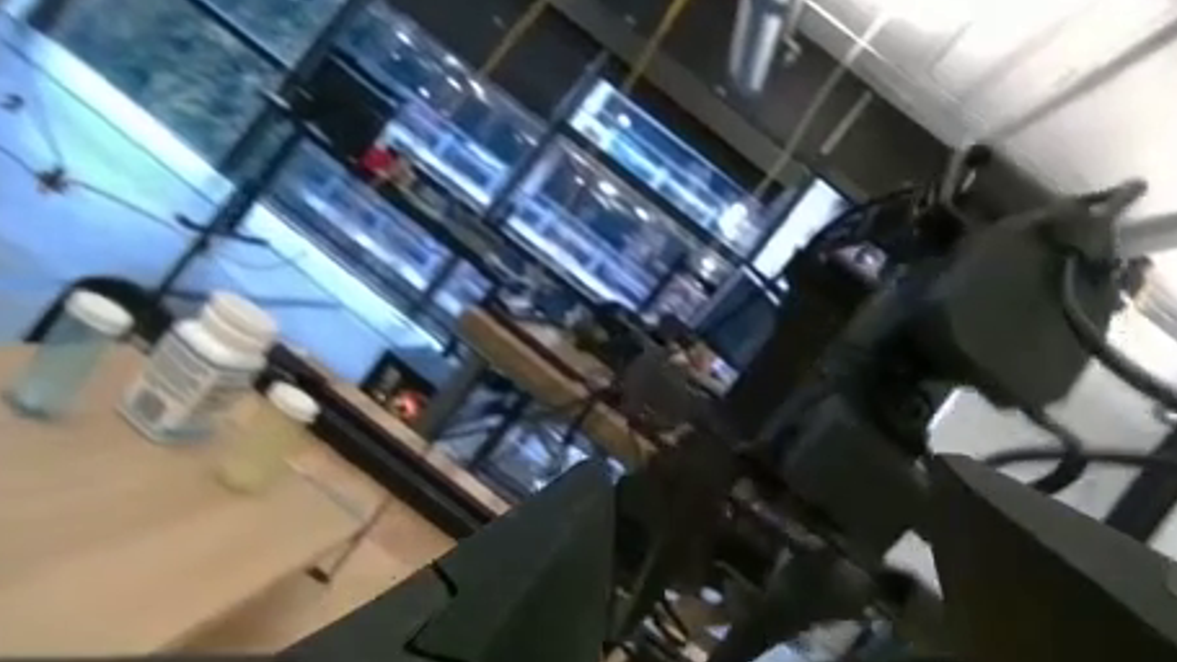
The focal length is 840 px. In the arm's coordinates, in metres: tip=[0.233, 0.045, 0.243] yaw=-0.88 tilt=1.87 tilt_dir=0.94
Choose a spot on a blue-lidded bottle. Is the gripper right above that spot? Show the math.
Blue-lidded bottle: pixel (97, 319)
Where the gripper would land: below the picture
Offset right in the picture ≈ -0.266 m
Offset up in the picture ≈ 0.287 m
Picture right, in the arm's axes = (cos(yaw), sin(yaw)) = (cos(-0.88), sin(-0.88)) = (0.637, -0.771)
Picture up, in the arm's axes = (-sin(yaw), cos(yaw)) = (0.771, 0.637)
Move = offset right · picture right + offset up · picture up = -0.266 · (0.637, -0.771) + 0.287 · (0.771, 0.637) = (0.052, 0.388) m
Goal = tip + move = (0.233, 0.045) + (0.052, 0.388) = (0.285, 0.433) m
Distance to move = √(0.052² + 0.388²) = 0.391 m
Lined up (within 0.02 m)? 0.391 ≥ 0.02, so no
